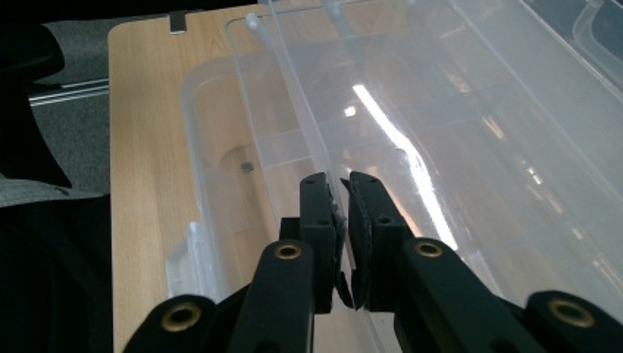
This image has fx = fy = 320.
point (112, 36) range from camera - 41.0 cm
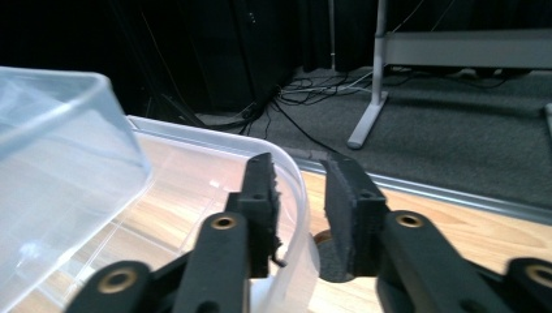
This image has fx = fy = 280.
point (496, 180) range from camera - 105.4 cm
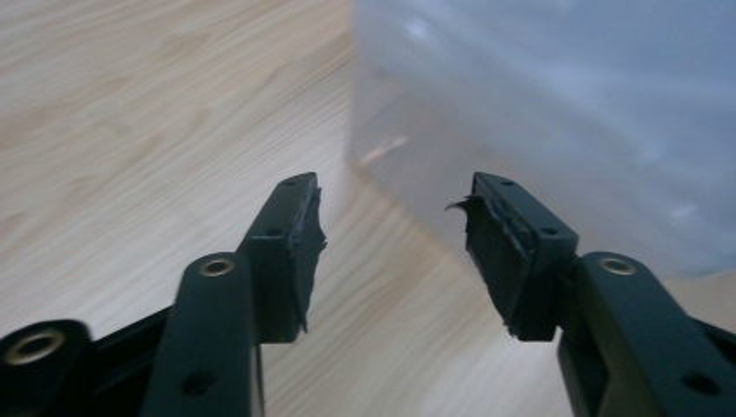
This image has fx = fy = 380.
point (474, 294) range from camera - 20.0 cm
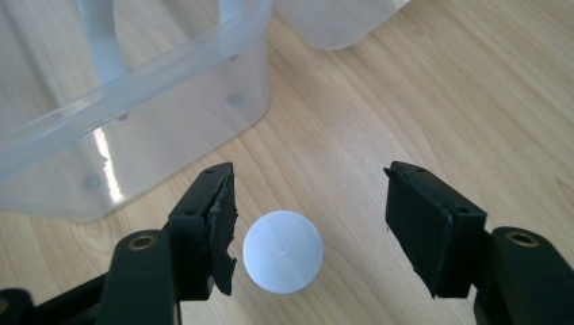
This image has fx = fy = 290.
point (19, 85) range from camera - 23.4 cm
